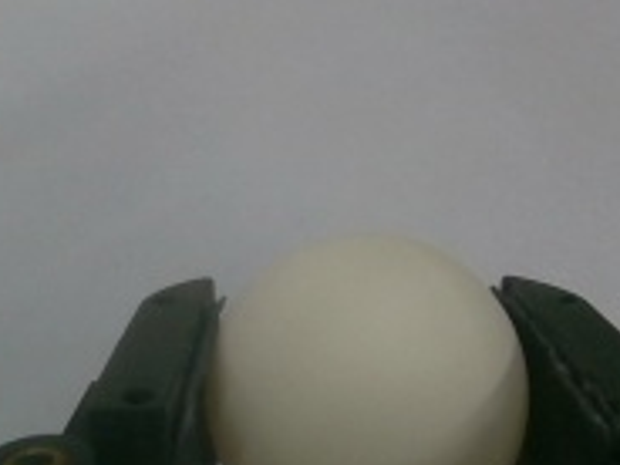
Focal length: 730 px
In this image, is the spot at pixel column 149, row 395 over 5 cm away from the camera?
Yes.
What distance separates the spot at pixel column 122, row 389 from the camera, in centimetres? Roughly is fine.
Roughly 7 cm.
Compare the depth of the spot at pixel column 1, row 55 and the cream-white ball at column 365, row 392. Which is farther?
The spot at pixel column 1, row 55.
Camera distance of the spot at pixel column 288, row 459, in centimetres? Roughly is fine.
Roughly 8 cm.
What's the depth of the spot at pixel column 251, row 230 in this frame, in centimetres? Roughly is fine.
Roughly 20 cm.
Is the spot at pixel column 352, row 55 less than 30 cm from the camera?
Yes.
